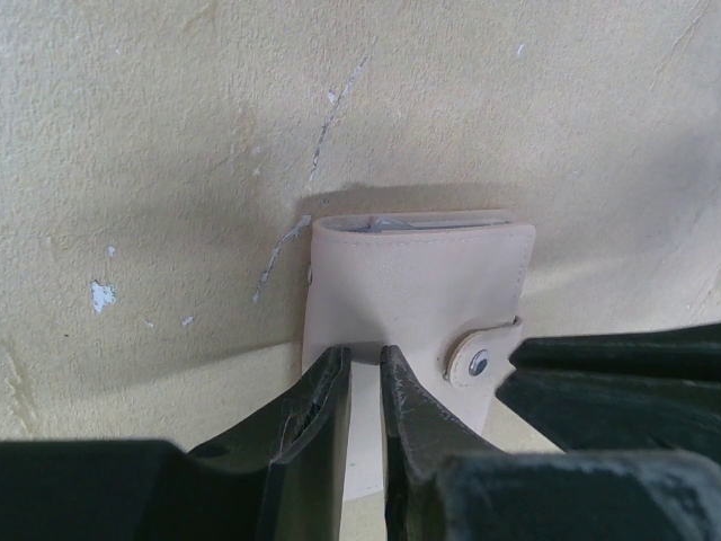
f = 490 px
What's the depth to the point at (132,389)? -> 14.1 centimetres
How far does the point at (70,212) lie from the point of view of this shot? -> 11.5 centimetres
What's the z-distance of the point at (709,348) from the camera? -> 11.8 centimetres
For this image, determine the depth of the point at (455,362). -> 16.2 centimetres
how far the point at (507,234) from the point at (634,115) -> 8.0 centimetres
